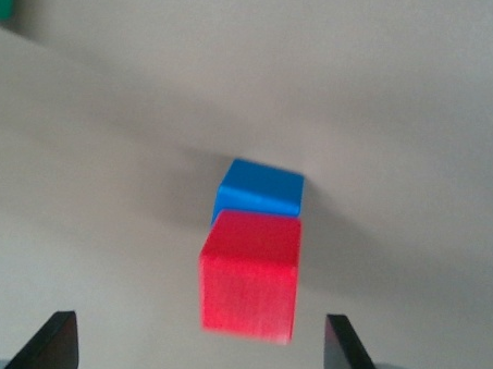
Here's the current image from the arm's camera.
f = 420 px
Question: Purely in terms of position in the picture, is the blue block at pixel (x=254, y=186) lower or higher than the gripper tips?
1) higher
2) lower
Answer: 1

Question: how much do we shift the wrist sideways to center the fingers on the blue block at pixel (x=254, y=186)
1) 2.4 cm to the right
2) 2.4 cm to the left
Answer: 1

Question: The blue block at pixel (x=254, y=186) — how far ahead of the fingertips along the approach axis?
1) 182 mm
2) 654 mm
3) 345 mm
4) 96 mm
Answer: 4

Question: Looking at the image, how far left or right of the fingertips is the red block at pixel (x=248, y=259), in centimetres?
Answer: 1.8 cm to the right.

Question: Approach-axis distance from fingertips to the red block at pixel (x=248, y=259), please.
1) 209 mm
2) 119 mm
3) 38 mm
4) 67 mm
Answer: 3

